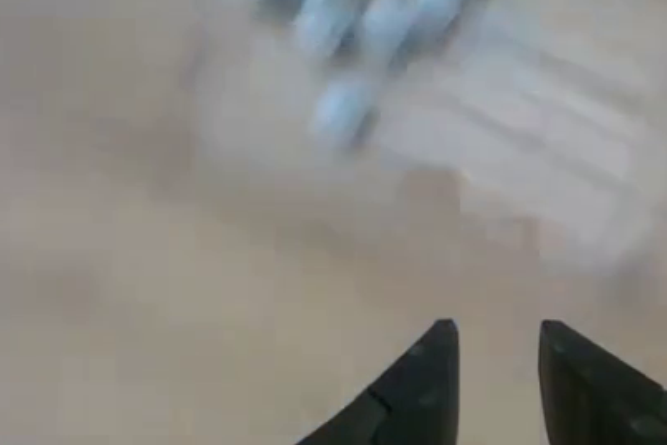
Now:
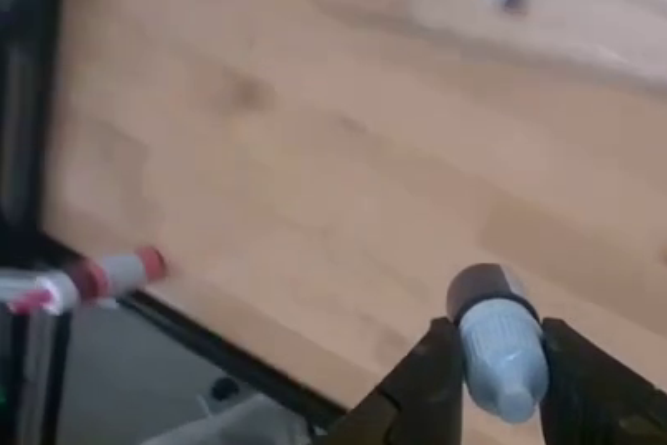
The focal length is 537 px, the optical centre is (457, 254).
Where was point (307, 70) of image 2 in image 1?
[3, 174]
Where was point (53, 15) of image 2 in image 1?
out of view
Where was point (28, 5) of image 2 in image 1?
out of view
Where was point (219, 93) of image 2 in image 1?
out of view
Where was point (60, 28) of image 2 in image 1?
out of view
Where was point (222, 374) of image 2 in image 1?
out of view
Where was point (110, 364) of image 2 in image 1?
out of view
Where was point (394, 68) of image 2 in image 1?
[167, 189]
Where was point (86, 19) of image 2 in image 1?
out of view
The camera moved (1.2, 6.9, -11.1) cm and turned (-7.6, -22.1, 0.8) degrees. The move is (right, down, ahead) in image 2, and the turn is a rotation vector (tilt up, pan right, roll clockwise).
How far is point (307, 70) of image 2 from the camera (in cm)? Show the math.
In image 1: (3, 174)
Lens distortion: small
Corrected for the turn = (3, 174) rotated by (7.6, 22.1, -0.8) degrees = (274, 126)
Disparity in y = 126 − 70 = 56 px
Pixels from centre = 126 − 254 = -128 px
Depth = (focal length × move down − pixels from centre × move ahead) / disparity = (537 × 6.9 − (-128) × (-11.1)) / 56 = (3705.3 − 1420.8) / 56 = 2284.5 / 56 = 40.8 cm
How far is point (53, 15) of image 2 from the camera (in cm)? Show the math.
In image 1: out of view, so can't triangulate
Depth ≈ 45.9 cm
